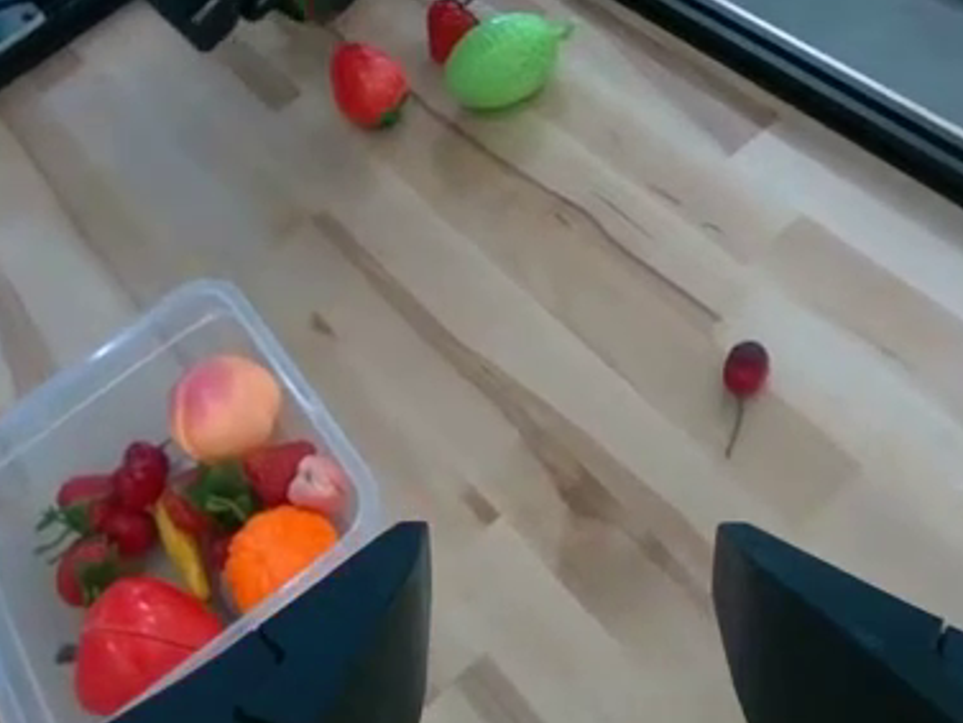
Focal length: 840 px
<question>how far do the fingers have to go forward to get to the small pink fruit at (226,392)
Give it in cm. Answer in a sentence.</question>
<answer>To be level with the small pink fruit at (226,392), the gripper must still advance 27.4 cm.</answer>
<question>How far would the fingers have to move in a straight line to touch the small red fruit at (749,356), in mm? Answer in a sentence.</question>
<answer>The separation between the fingertips and the small red fruit at (749,356) measures 290 mm.</answer>
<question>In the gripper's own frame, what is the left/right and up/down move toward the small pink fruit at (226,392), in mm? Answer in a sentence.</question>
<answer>To center the small pink fruit at (226,392) on the tool axis, the gripper moves 147 mm to the left and 71 mm down.</answer>
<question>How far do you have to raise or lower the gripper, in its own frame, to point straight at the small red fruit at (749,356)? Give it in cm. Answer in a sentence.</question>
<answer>The up/down move of the end effector in its own frame that lines it up with the small red fruit at (749,356) is 5.2 cm down.</answer>
